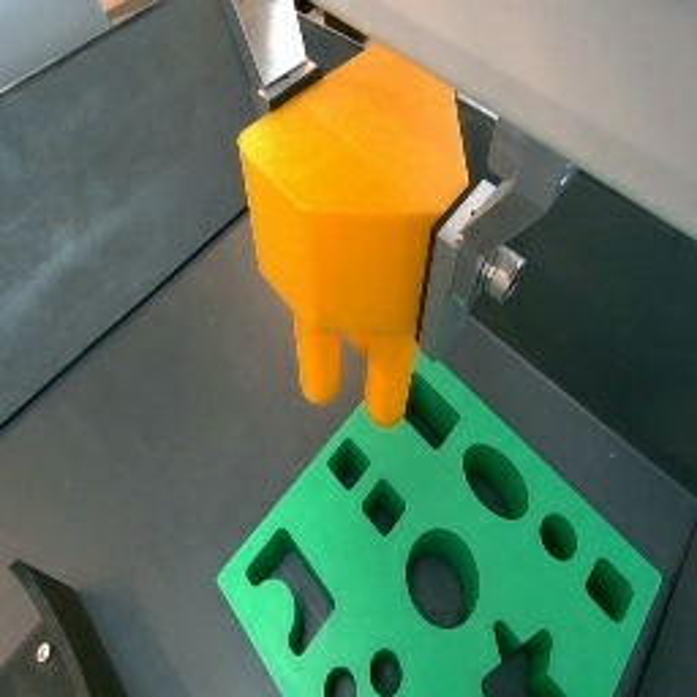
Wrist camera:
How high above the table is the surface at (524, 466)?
0.049 metres.
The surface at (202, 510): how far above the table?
0.000 metres.
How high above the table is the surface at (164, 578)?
0.000 metres.
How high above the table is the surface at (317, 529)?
0.049 metres.
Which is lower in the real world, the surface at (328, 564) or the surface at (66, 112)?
The surface at (328, 564).
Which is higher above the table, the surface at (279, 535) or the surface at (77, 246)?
The surface at (77, 246).
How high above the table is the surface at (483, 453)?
0.037 metres.
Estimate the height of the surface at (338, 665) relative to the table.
0.049 metres.
